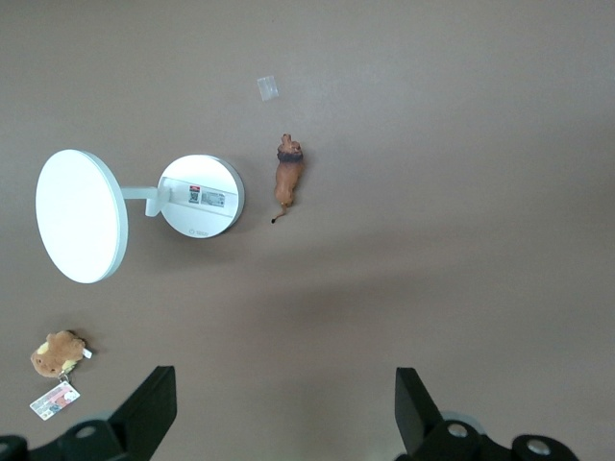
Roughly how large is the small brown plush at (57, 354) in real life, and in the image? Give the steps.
Real span: about 7.5 cm
Endpoints: (42, 374), (73, 335)
Apparent span = sqrt((73 - 42)^2 + (374 - 335)^2) = 50 px
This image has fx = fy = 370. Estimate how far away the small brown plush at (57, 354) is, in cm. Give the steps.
Depth = focal length * real span / apparent span = 370 * 7.5 / 50 = 55.5 cm
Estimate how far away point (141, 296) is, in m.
0.593
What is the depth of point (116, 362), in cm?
62.0
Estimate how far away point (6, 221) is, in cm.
58.1
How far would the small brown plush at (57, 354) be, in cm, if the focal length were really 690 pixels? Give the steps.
Depth = focal length * real span / apparent span = 690 * 7.5 / 50 = 103.5 cm
